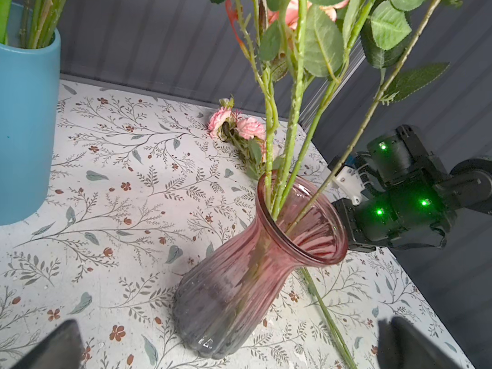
Determine the left-right offset of the blue vase seen at (0,113) from the fingertips. Report lengths in cm.

19.4 centimeters to the left

How big a vertical shift, in the gripper frame, aims the gripper at the blue vase seen at (0,113), in cm?

0.5 centimeters up

What is the remaining forward travel for the fingers to reach the blue vase seen at (0,113), in cm?

about 18.9 centimeters

